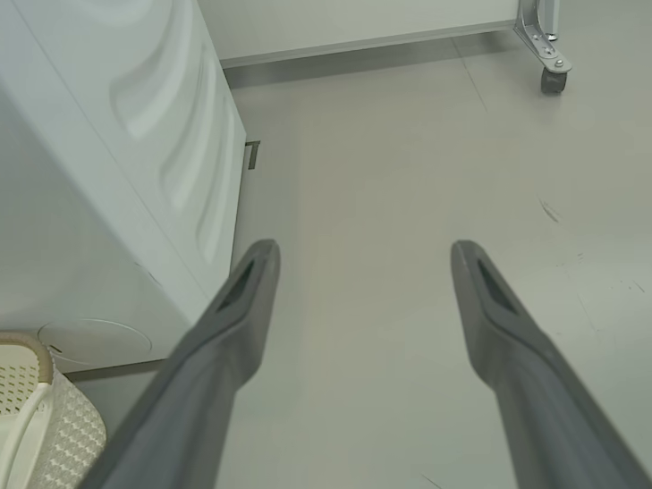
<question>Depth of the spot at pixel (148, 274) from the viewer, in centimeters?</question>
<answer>Approximately 39.1 centimeters</answer>
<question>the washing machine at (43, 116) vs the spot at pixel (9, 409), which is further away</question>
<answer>The spot at pixel (9, 409)</answer>
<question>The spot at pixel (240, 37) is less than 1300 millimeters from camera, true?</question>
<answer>Yep</answer>
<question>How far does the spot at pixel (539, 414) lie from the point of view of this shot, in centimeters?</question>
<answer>Approximately 6.9 centimeters</answer>
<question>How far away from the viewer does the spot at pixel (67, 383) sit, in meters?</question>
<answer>Approximately 0.418 meters</answer>
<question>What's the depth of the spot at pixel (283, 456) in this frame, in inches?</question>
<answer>Approximately 18.0 inches</answer>
